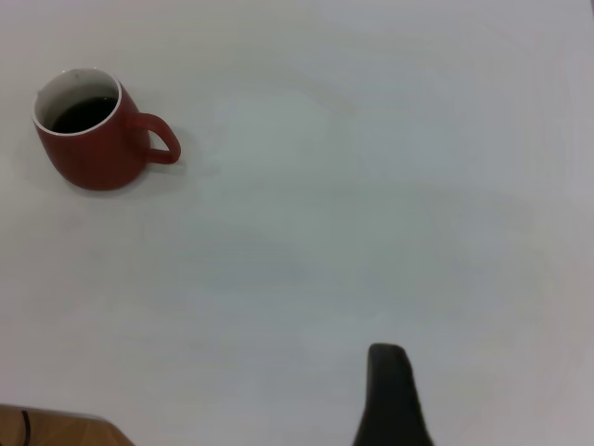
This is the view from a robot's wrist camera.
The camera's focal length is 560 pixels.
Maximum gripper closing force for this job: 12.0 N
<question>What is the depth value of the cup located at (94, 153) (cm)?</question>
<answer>51.6 cm</answer>
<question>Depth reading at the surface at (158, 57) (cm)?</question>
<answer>65.5 cm</answer>
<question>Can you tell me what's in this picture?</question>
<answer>A dark red mug with a pale interior and dark contents sits at the upper left of a pale, mostly empty surface, with a dark gripper-like part reaching in from the bottom and a brown wooden-looking object at the lower-left corner.</answer>
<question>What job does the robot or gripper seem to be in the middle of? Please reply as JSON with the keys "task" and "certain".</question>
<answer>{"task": "possibly approaching the red mug to pick it up or move it", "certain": false}</answer>
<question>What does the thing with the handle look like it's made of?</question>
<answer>It looks like it's made of glazed ceramic.</answer>
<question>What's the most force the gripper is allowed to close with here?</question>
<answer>The gripper may close with at most 12.0 N of force.</answer>
